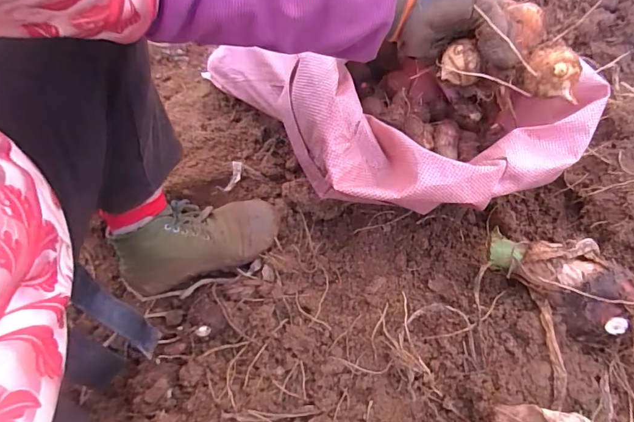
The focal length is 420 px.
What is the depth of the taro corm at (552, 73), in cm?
36.2
